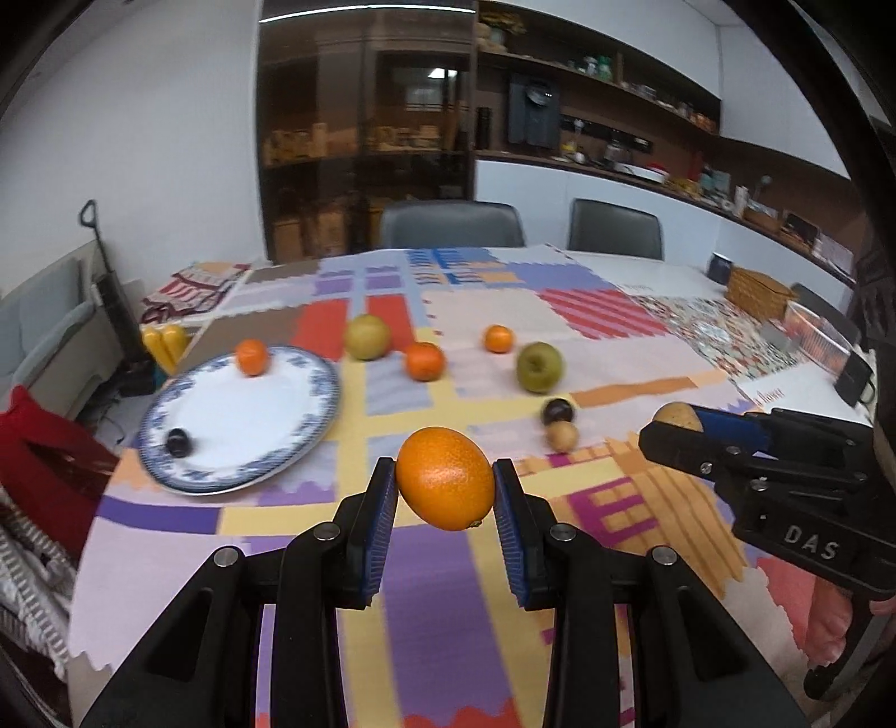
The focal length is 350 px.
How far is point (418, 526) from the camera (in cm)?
21.6
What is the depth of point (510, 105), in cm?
120.6
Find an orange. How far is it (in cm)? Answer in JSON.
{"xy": [443, 476], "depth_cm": 10.4}
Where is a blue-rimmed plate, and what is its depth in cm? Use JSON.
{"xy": [247, 428], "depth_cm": 27.4}
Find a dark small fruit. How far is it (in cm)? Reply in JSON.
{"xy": [558, 410], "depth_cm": 28.0}
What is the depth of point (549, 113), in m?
1.240
